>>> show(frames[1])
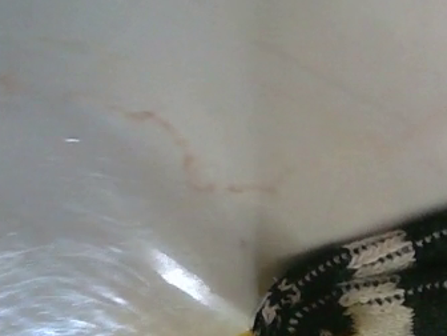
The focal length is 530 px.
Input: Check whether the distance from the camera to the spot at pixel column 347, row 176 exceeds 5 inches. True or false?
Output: False.
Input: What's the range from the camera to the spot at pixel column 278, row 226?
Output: Roughly 2.9 inches.
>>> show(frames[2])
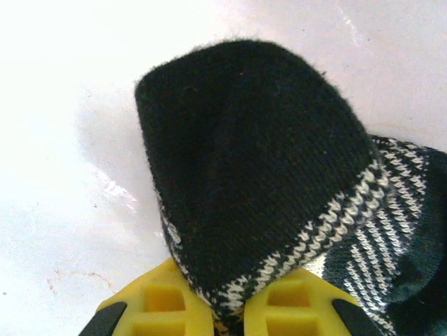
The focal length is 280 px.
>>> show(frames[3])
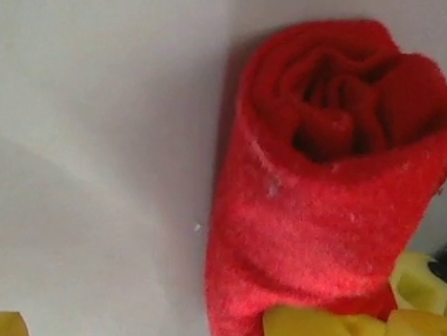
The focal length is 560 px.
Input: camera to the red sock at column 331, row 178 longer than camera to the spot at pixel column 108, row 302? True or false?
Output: False.
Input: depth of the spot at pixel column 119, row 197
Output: 4.6 inches from the camera.
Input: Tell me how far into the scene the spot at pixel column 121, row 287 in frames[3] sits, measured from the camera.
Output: Maybe 5.3 inches.
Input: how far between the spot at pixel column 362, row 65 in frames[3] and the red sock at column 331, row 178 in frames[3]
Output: roughly 1.1 inches
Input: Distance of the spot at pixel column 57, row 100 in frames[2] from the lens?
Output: Somewhere near 3.3 inches.
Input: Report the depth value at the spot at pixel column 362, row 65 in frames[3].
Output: 4.5 inches or so.
